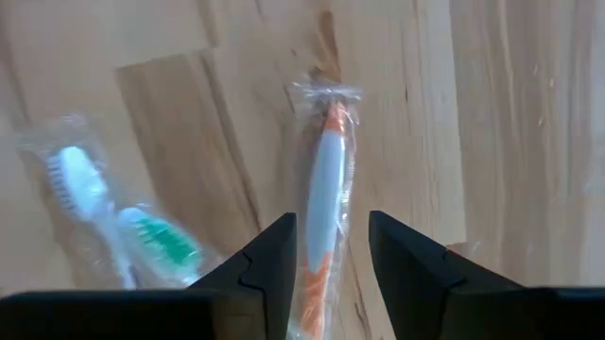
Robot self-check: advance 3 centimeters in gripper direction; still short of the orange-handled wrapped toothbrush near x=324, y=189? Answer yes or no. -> no
